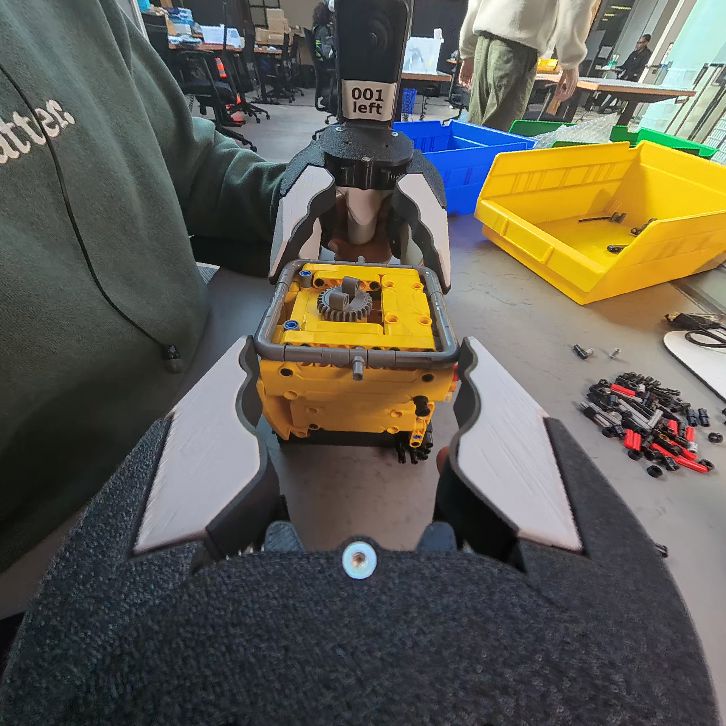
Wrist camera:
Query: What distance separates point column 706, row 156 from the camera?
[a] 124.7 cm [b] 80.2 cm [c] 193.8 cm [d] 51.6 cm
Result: d
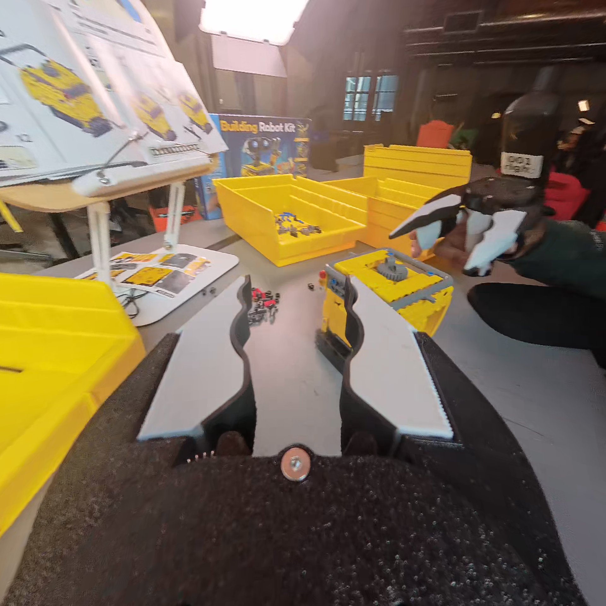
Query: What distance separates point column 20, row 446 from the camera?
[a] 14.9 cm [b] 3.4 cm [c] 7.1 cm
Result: a
